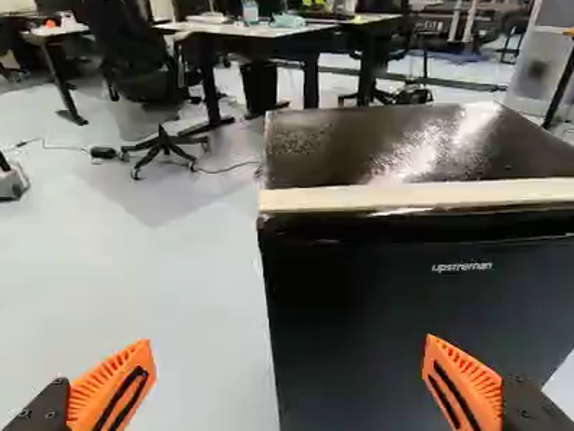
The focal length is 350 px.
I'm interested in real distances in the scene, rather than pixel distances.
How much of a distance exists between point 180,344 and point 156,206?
1.13 m

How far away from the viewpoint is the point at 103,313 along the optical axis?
1356 millimetres

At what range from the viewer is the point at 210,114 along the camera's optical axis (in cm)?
329.7

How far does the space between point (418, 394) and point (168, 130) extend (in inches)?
122.76

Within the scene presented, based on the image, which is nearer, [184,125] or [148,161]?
[148,161]

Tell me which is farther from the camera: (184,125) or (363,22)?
(184,125)

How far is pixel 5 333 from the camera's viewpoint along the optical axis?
50.63 inches

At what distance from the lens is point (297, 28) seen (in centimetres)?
196.6

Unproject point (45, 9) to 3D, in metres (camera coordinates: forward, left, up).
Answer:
(2.766, 1.772, 1.492)

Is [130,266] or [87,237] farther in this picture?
[87,237]

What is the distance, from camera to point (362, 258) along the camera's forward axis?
1.288 feet

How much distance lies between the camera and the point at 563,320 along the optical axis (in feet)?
1.50

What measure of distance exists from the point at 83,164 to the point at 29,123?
1.63m

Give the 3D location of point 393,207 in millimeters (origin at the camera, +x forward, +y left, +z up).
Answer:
(399, -122, 7)

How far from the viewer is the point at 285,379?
51.6 centimetres

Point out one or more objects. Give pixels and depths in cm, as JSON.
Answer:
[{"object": "bottle", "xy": [250, 5], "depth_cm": 226.9}]

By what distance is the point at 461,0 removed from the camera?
5.20 metres

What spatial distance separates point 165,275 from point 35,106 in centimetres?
409.6
